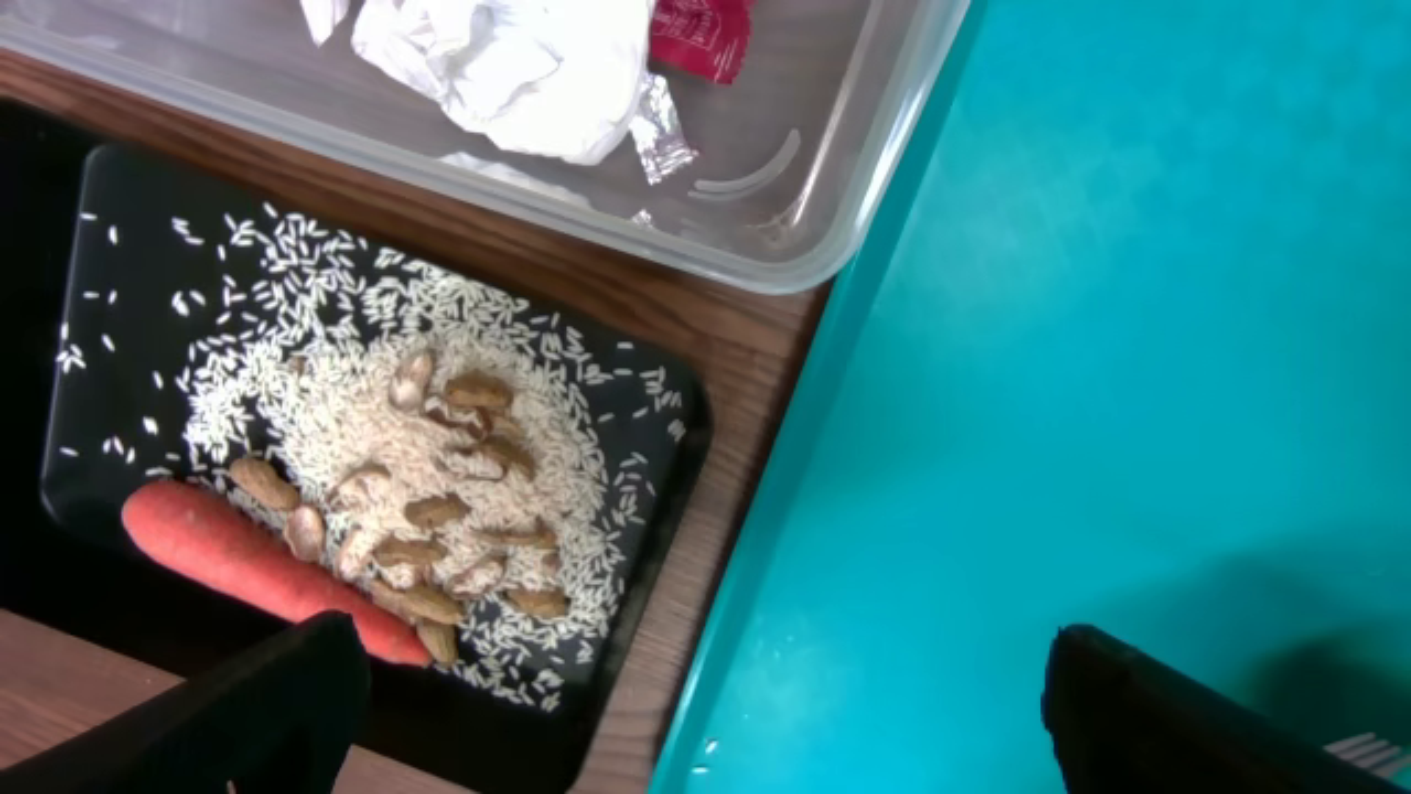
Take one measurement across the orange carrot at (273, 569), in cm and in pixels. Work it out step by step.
Actual span ≈ 12.6 cm
Edge pixels: (128, 501), (421, 640)
Span in pixels = √((421 − 128)² + (640 − 501)²) = 324 px
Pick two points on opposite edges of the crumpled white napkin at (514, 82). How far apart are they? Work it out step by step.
Actual span ≈ 7.3 cm
Edge pixels: (402, 82), (642, 82)
Span in pixels = 642 − 402 = 240 px
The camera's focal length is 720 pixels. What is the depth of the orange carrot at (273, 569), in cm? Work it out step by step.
Distance = focal length × actual span ÷ span in pixels = 720 × 12.6 ÷ 324 = 28.0 cm
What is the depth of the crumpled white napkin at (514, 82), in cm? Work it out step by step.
Distance = focal length × actual span ÷ span in pixels = 720 × 7.3 ÷ 240 = 21.9 cm
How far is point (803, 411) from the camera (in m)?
0.27
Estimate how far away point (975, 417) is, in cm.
26.2
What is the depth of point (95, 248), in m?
0.28
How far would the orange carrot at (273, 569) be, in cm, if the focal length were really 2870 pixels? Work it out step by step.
Distance = focal length × actual span ÷ span in pixels = 2870 × 12.6 ÷ 324 = 111.6 cm
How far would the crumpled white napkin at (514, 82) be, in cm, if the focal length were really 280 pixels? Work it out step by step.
Distance = focal length × actual span ÷ span in pixels = 280 × 7.3 ÷ 240 = 8.5 cm
